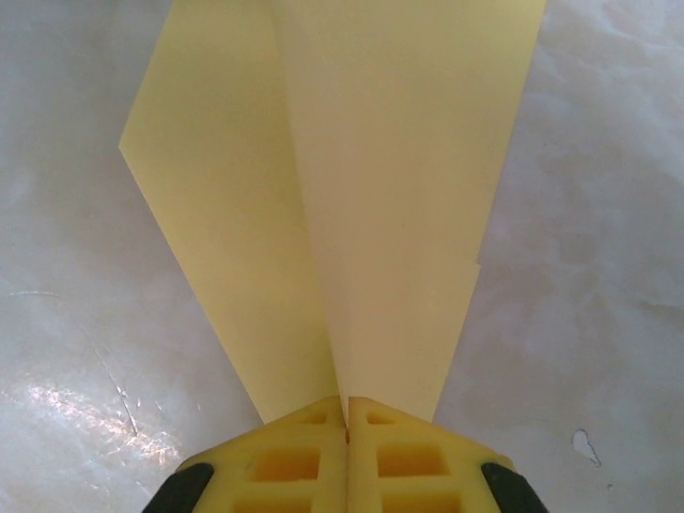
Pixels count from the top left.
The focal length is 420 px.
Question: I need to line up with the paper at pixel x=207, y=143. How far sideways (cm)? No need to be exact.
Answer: Seen from the wrist camera, the paper at pixel x=207, y=143 is offset from the fingertips by 3 centimetres to the left.

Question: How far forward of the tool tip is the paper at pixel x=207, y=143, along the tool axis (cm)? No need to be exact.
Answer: The forward offset of the paper at pixel x=207, y=143 from the gripper's fingertips along the approach axis is 4 centimetres.

